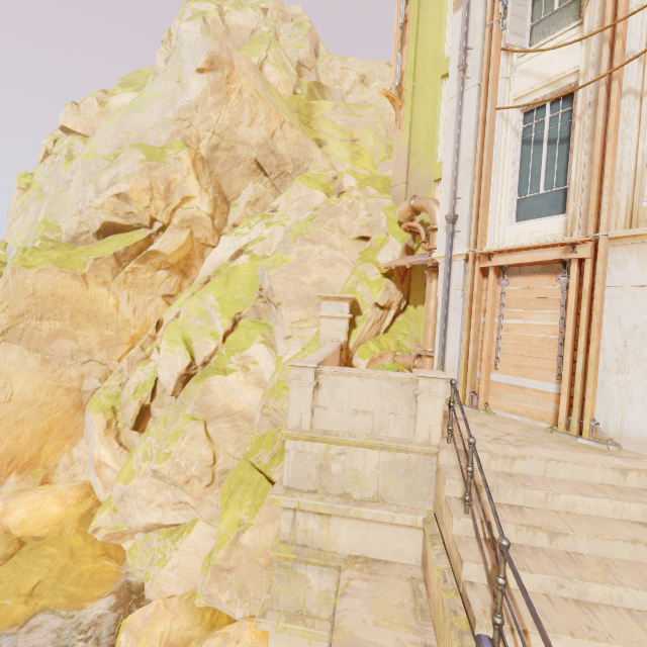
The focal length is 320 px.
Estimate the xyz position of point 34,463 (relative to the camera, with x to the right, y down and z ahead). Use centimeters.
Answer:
(-1358, 659, 1523)

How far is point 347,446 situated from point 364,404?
712 mm

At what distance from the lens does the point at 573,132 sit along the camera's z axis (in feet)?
21.1

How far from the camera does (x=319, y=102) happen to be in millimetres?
23359

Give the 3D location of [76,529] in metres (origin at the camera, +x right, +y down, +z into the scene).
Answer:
(-10.54, 8.77, 13.79)

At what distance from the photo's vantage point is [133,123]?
51.4 ft

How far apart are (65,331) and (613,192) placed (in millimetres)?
19082

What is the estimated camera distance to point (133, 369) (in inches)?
571

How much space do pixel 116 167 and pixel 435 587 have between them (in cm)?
1884

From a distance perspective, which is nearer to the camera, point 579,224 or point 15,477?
point 579,224

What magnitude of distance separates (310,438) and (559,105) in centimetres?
840

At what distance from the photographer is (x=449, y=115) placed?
8.12m

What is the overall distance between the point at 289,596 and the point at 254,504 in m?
5.18

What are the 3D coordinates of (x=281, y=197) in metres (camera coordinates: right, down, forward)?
(-2.08, -6.22, 16.00)

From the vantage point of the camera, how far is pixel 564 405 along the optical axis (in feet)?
19.7

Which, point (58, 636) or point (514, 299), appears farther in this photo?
point (58, 636)

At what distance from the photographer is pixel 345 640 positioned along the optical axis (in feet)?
12.6

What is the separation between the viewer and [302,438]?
5.29 meters

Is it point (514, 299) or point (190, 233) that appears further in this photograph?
point (190, 233)

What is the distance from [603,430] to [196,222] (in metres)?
16.4

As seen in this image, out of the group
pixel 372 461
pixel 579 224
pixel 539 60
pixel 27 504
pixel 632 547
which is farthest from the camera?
pixel 27 504

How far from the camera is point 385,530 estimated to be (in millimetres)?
5160

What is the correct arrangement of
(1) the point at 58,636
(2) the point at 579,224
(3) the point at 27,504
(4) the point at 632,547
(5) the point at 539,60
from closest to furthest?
(4) the point at 632,547 < (2) the point at 579,224 < (5) the point at 539,60 < (1) the point at 58,636 < (3) the point at 27,504
